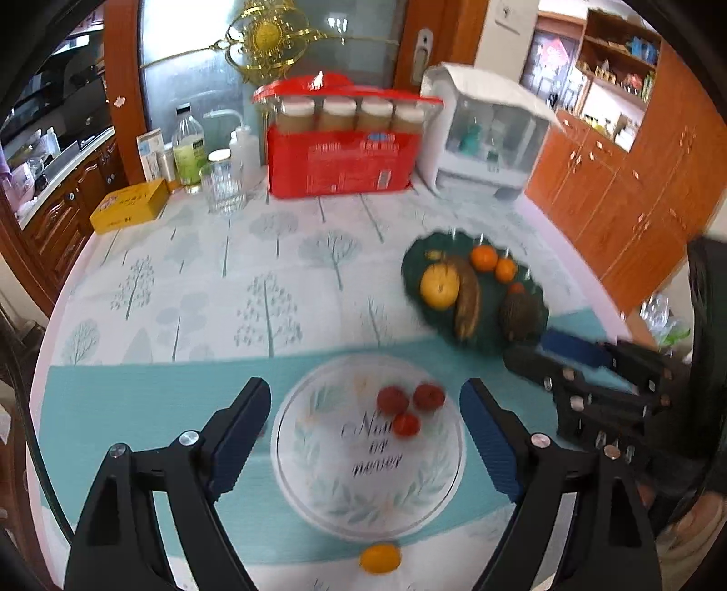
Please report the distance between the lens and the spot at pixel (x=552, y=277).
Approximately 46.2 centimetres.

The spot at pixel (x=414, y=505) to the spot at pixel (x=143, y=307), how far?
Approximately 42.8 centimetres.

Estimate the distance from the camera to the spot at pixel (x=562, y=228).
Approximately 167.0 centimetres.

